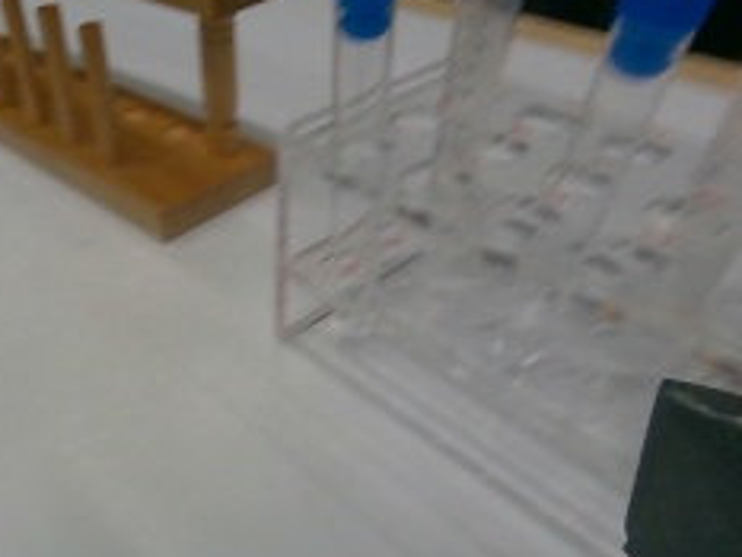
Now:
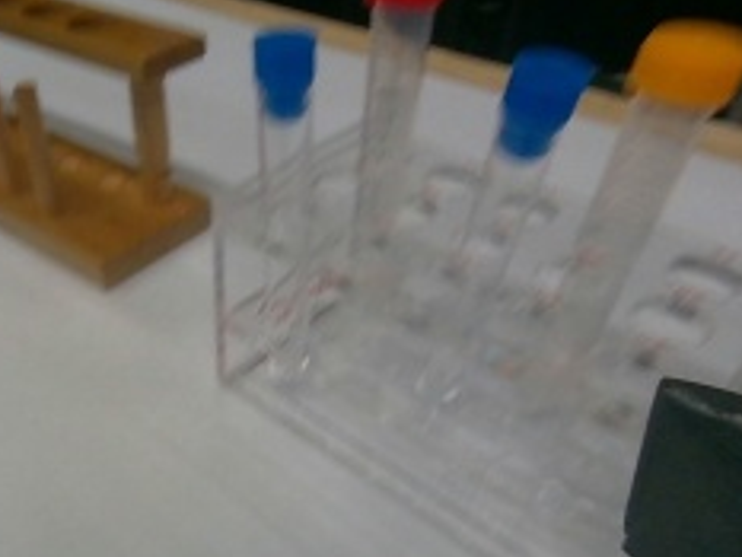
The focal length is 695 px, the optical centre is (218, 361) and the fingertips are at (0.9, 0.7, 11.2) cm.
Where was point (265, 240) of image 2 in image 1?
[335, 177]
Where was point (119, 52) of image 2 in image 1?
out of view
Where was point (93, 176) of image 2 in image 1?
[158, 128]
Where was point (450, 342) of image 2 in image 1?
[540, 295]
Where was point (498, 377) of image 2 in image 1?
[594, 330]
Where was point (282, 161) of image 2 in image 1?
[357, 95]
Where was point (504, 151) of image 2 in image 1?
[614, 69]
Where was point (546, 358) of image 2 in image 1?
[651, 310]
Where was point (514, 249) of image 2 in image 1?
[616, 192]
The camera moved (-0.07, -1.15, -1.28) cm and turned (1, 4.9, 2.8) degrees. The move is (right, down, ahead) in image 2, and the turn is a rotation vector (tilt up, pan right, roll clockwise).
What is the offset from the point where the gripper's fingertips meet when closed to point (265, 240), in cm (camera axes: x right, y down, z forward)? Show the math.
Same point in image 1: (335, 177)
Lens distortion: small
Without the rotation = (335, 177) rotated by (-1, -4.9, -2.8) degrees = (266, 188)
Parallax in y = 188 - 240 = -52 px
Pixels from centre = 188 - 361 = -173 px
Depth = (focal length * move down - pixels from centre * move ahead) / parallax = (695 * (-1.15) - (-173) * (-1.28)) / (-52) = (-799.25 - 221.44) / (-52) = -1020.69 / (-52) = 19.6 cm
Right of the camera = (x - centre x) * depth / focal length = (265 - 218) * 19.6 / 695 = 1.3 cm
Down from the camera = (y - centre y) * depth / focal length = (240 - 361) * 19.6 / 695 = -3.4 cm
From the fingertips = (right, down, depth) - fingertips = (1.3, -3.4, 19.6) - (0.9, 0.7, 11.2) = (0.4, -4.1, 8.4) cm
Between the fingers? no
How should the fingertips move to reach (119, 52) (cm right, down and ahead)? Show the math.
Same point in image 1: out of view, so can't triangulate
Estimated depth ~ 25.6 cm
Right of the camera = (x - centre x) * depth / focal length = (119 - 218) * 25.6 / 695 = -3.6 cm
Down from the camera = (y - centre y) * depth / focal length = (52 - 361) * 25.6 / 695 = -11.4 cm
From the fingertips = (right, down, depth) - fingertips = (-3.6, -11.4, 25.6) - (0.9, 0.7, 11.2) = (-4.5, -12.1, 14.4) cm
Between the fingers? no
